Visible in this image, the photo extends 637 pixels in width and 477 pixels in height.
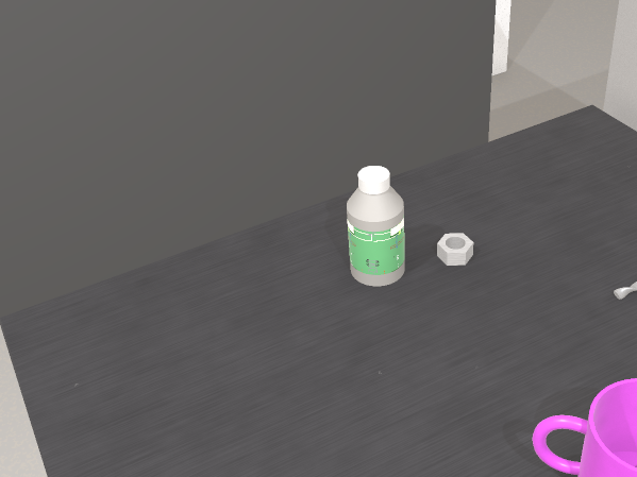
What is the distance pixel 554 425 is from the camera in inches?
24.93

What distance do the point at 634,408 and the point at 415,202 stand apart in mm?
386

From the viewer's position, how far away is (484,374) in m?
0.769

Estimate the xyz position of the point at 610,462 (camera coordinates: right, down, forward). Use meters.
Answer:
(0.200, 0.153, 0.593)

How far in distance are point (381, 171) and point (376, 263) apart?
0.094m

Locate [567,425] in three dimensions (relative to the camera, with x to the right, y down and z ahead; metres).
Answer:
(0.180, 0.136, 0.629)

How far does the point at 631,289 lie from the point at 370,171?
0.274 metres

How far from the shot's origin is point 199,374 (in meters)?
0.794

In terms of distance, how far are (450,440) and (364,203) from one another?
0.237m

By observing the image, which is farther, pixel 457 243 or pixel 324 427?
pixel 457 243

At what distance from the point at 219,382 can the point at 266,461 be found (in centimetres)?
10.1

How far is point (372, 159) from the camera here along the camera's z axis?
1303 millimetres

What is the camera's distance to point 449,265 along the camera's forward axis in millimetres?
888

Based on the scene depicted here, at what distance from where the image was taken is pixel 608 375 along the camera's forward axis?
0.758 m

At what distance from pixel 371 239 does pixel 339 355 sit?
11.7cm

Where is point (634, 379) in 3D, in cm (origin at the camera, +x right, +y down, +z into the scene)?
(23.3, 10.4, 64.1)

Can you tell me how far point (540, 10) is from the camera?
278.1cm

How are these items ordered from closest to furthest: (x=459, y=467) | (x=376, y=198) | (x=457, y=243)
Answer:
(x=459, y=467), (x=376, y=198), (x=457, y=243)

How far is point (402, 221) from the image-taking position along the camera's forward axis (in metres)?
0.843

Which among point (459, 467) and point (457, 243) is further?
point (457, 243)

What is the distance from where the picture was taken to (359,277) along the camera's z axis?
87.5cm

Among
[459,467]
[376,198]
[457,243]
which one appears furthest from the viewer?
[457,243]
